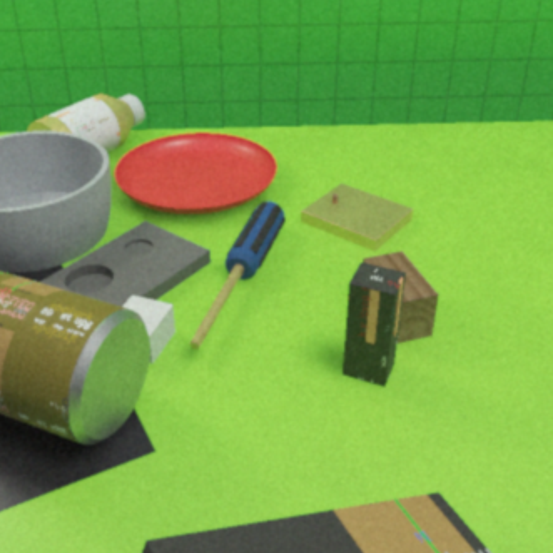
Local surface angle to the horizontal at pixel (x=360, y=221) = 0 deg
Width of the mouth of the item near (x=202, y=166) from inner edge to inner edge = 13.7 cm
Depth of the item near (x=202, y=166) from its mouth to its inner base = 1.2 cm
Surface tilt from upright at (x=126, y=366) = 0 deg
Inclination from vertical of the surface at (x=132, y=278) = 90 deg
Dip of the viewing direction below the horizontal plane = 36 deg
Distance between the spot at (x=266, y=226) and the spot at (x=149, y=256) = 8.8 cm
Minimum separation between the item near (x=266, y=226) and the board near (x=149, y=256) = 1.5 cm
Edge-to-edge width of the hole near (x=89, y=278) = 3.4 cm
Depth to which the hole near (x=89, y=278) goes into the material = 0.8 cm
